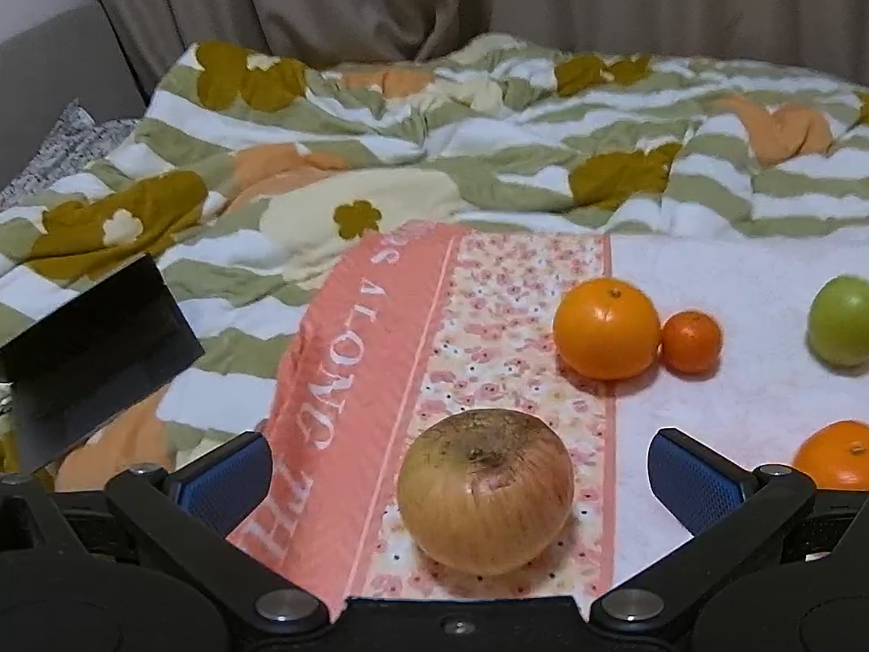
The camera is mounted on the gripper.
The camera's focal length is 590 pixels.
(1) Would you say the brownish-yellow round fruit @ [486, 491] is wider than 40 mm? True or false?
Solution: true
(2) Which way, left or right, should the brownish-yellow round fruit @ [486, 491] be dragged across the image to reach the dark laptop?
Solution: left
(3) Measured from the camera, is the dark laptop farther or closer than the brownish-yellow round fruit @ [486, 491]?
Solution: farther
